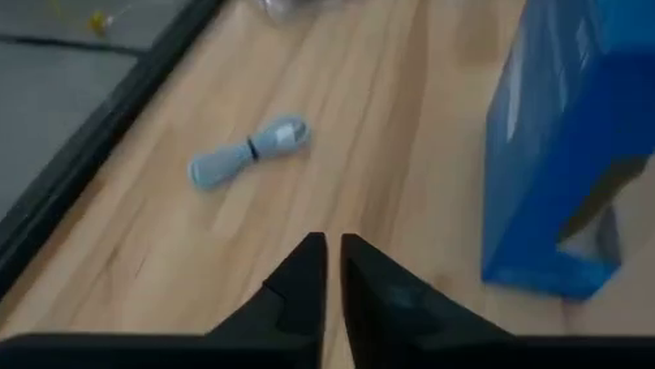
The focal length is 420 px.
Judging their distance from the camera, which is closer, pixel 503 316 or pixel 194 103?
pixel 503 316

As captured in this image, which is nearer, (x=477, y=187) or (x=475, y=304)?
(x=475, y=304)

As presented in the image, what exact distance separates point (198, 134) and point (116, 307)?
0.578 feet

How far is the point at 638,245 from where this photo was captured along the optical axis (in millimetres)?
308

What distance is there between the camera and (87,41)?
2176 mm

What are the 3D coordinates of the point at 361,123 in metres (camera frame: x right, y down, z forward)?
(0.031, -0.057, 0.400)

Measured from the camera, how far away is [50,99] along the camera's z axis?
6.147ft

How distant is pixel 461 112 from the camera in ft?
1.314

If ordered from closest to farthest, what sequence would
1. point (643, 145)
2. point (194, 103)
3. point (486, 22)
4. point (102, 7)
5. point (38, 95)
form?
point (643, 145) → point (194, 103) → point (486, 22) → point (38, 95) → point (102, 7)

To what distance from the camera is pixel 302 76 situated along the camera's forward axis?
450 mm

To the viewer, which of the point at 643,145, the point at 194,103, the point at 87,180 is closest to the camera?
the point at 643,145

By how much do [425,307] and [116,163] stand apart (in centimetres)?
38.6

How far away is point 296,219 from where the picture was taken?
33.6 cm

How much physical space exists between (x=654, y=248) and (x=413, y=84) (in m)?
0.238

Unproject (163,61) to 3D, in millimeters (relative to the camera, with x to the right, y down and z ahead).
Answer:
(-184, -137, 461)

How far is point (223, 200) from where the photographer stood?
353 mm

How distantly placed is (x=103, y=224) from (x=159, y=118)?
13.1 centimetres

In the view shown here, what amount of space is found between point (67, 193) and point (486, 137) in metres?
0.371

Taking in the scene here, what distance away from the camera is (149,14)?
2301mm

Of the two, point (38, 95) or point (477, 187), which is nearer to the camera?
point (477, 187)

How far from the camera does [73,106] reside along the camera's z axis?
182.5 centimetres

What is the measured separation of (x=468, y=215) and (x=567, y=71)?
162mm

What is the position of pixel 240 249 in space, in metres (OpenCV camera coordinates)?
(-0.068, 0.050, 0.322)
